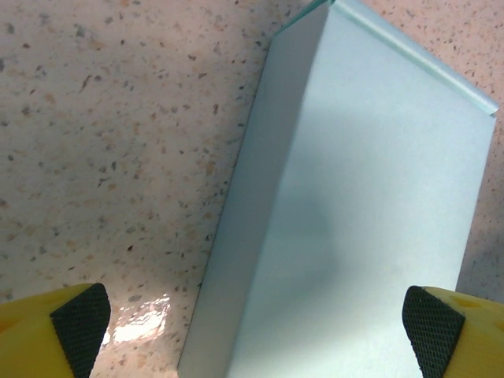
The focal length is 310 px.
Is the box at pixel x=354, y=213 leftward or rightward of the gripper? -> The box at pixel x=354, y=213? right.
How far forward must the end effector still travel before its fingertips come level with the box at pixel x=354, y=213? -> 0.028 metres in the pointing direction.
